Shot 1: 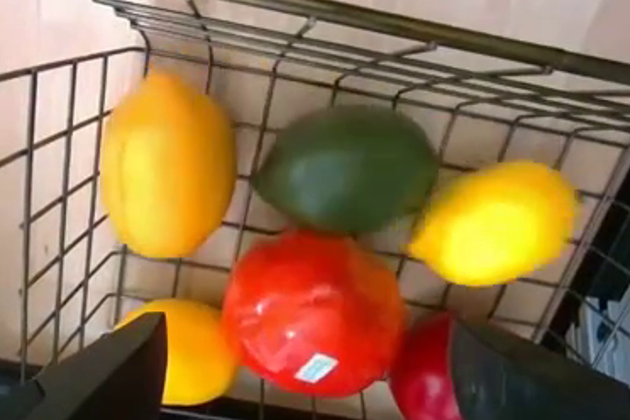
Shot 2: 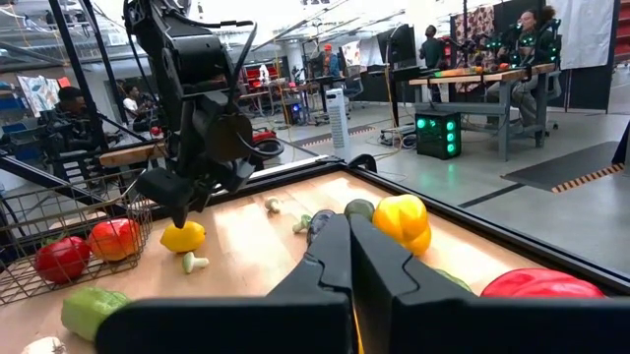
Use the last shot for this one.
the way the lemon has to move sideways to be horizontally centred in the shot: right.
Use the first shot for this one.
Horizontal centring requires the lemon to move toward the left.
